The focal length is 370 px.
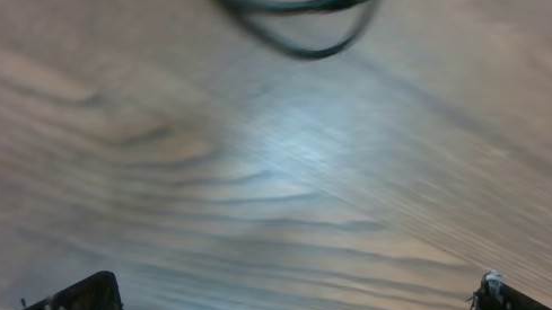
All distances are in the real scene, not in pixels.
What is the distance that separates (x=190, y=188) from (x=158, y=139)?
33 millimetres

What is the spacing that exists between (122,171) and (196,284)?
7.6 cm

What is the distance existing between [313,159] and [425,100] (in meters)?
0.08

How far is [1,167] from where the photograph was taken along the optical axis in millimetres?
200

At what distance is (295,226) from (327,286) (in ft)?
0.14

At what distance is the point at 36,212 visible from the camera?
0.661 feet

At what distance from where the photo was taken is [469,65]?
23.8 cm

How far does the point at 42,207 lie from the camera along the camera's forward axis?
20.2 cm

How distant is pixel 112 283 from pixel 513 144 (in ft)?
0.84

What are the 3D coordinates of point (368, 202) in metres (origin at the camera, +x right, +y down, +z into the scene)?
(0.059, 0.030, 0.227)

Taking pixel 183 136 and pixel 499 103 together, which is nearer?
pixel 183 136

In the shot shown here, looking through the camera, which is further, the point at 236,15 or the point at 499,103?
the point at 499,103

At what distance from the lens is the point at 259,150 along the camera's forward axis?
8.58 inches

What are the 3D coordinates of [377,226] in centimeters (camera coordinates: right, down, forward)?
(6.5, 4.5, 22.8)

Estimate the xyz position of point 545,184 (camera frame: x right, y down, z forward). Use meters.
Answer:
(0.193, 0.021, 0.246)

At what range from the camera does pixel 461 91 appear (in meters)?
0.24

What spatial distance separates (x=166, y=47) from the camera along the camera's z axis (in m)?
0.21

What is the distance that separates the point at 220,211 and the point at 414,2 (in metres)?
0.18

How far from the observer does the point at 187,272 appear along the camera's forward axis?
0.695 ft

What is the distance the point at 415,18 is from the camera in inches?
9.17

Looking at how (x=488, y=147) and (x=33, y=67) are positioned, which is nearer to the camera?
(x=33, y=67)
